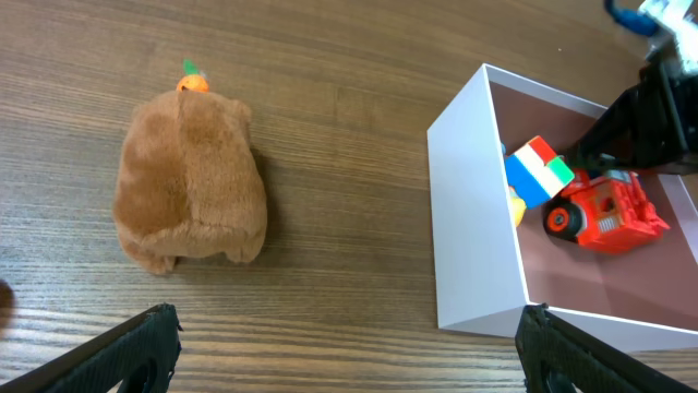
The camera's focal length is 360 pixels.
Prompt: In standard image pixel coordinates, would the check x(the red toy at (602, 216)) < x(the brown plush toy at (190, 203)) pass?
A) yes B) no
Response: B

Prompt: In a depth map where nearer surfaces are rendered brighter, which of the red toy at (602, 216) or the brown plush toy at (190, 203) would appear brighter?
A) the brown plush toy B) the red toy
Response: A

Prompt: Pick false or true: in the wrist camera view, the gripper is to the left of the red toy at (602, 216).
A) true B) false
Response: A

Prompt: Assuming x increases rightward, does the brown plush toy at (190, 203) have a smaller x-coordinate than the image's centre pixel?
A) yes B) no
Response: A

